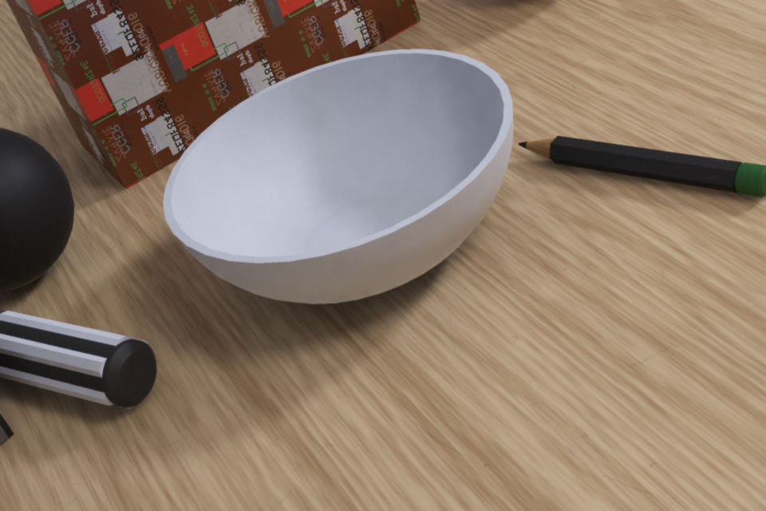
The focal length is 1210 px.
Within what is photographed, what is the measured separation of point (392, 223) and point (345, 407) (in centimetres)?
9.0

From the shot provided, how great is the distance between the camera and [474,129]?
1.472ft

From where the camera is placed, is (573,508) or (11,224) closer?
(573,508)

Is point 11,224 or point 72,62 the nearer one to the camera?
point 11,224

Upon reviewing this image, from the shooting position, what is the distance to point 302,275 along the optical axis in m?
0.381

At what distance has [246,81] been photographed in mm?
547

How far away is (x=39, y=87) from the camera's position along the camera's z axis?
0.656 metres

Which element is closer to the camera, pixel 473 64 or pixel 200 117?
pixel 473 64

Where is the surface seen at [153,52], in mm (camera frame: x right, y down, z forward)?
(-99, -87, 518)

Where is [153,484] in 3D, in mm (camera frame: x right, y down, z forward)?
(-73, 72, 381)

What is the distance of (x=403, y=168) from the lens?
471mm

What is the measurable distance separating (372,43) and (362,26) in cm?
1.0

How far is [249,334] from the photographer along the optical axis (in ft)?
1.404

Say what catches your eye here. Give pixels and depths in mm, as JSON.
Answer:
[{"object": "bowl", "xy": [345, 176], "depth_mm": 477}]

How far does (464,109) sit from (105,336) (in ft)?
0.512

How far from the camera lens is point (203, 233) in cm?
43.7

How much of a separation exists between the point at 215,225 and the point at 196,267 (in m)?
0.031

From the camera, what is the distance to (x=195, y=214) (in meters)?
0.441
